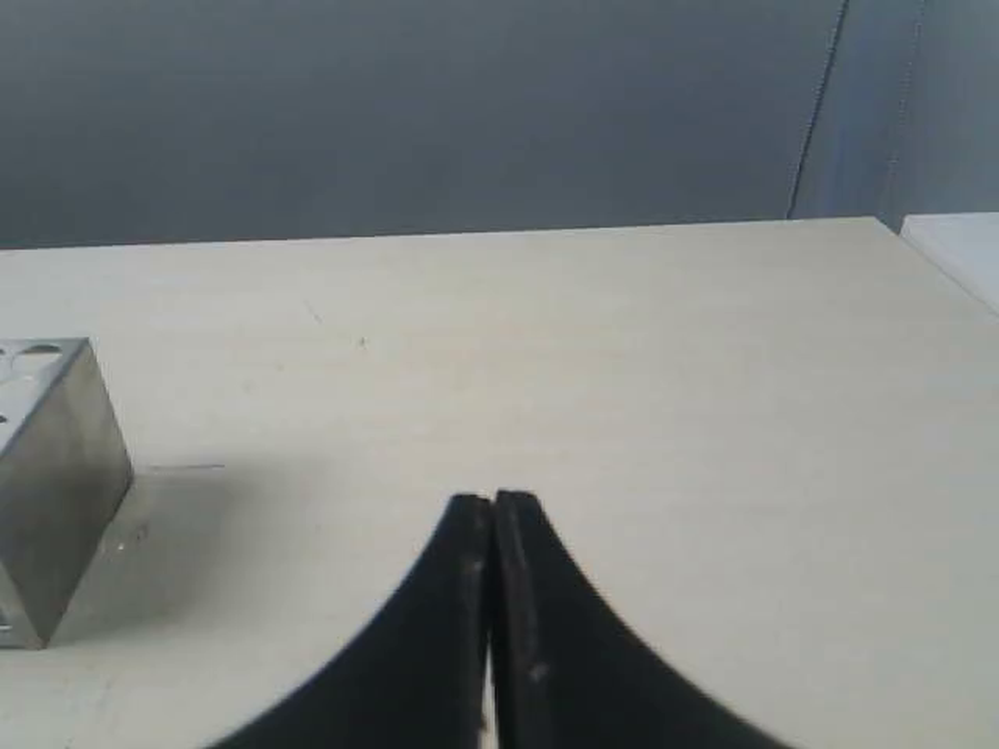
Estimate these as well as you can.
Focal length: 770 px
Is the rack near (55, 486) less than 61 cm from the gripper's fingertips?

Yes

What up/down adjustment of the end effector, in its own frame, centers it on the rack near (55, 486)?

Down 10.2 cm

